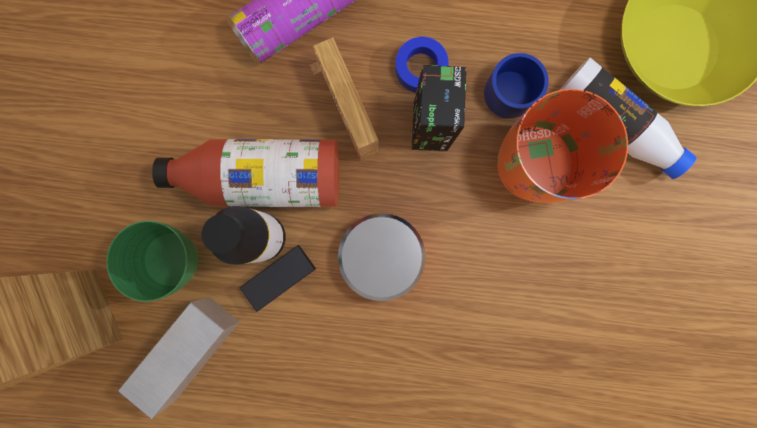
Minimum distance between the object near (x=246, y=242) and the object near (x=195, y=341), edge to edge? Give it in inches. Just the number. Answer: 2.2
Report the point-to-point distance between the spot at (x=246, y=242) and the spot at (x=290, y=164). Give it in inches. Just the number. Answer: 3.7
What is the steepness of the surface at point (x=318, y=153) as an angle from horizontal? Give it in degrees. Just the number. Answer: 26
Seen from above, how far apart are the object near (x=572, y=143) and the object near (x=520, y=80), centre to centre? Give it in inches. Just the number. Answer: 3.1
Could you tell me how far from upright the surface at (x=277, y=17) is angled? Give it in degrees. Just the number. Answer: 67
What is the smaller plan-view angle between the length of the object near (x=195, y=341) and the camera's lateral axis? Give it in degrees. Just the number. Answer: 51
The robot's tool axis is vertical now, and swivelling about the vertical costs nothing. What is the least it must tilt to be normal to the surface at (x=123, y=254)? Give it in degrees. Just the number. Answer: 82
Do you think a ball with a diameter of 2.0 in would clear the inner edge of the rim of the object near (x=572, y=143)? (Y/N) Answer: Y
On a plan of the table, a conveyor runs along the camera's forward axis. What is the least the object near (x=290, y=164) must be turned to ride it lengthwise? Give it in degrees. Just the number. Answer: 88
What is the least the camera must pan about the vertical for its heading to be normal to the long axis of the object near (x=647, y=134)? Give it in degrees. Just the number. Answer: 41
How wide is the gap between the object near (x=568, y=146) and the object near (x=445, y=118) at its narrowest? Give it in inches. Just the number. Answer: 1.8
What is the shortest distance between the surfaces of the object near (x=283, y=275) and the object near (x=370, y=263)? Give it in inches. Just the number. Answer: 1.0
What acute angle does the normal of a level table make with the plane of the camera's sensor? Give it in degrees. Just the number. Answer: 86
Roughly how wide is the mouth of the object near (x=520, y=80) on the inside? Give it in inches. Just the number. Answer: 1.8
